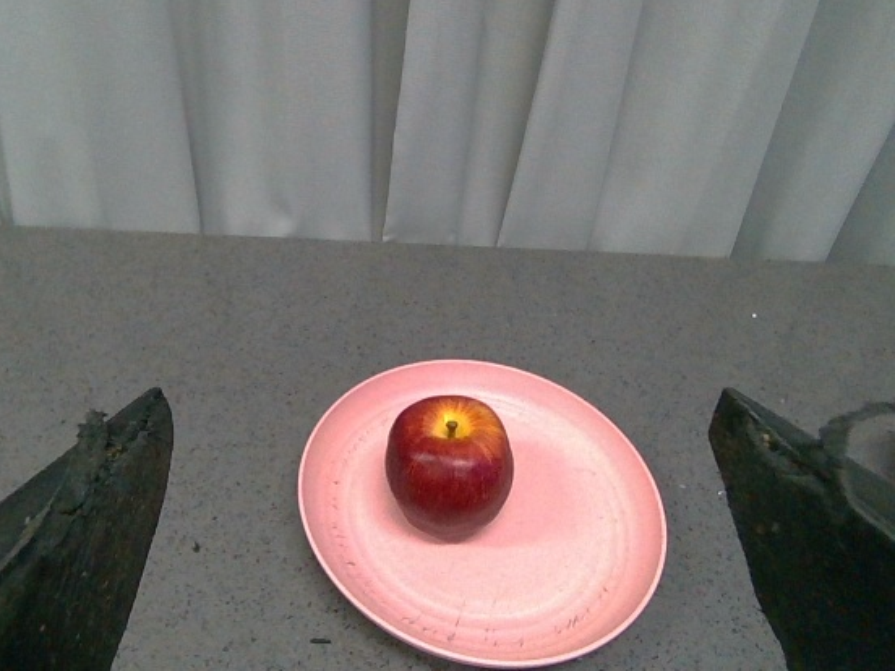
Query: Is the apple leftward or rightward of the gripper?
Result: Right
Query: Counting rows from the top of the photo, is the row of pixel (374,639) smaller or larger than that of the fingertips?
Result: Larger
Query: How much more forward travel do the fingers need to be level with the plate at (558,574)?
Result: 0.168 m
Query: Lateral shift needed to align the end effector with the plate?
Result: Right 0.099 m
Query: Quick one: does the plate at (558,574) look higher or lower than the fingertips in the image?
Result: Lower
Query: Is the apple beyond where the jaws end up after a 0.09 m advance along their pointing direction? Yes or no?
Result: Yes
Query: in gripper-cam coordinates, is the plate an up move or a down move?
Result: Down
